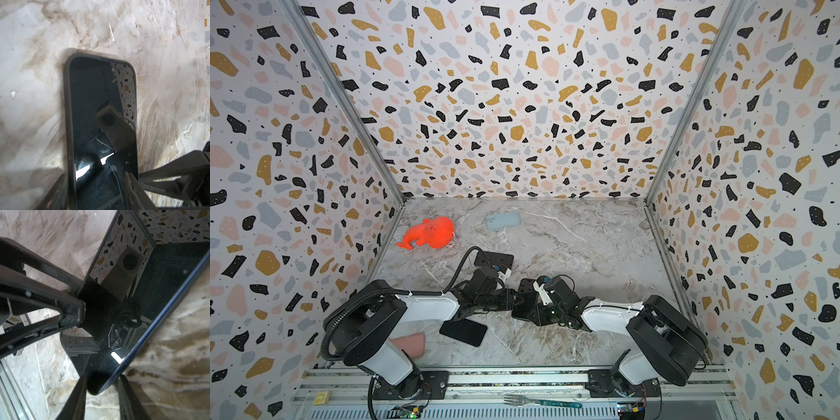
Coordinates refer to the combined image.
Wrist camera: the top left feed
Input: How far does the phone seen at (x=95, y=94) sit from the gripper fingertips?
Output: 2.6 in
